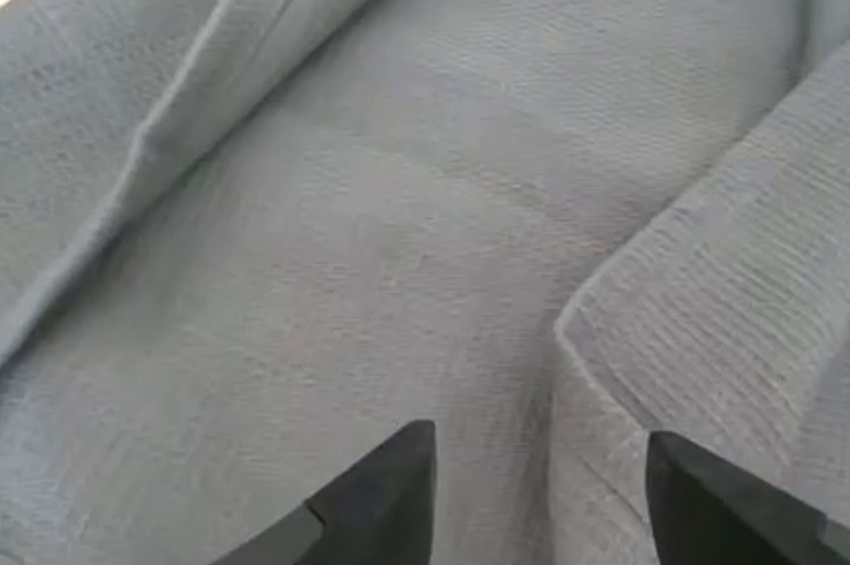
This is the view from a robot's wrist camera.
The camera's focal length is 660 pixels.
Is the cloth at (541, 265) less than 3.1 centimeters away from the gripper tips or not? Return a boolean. false
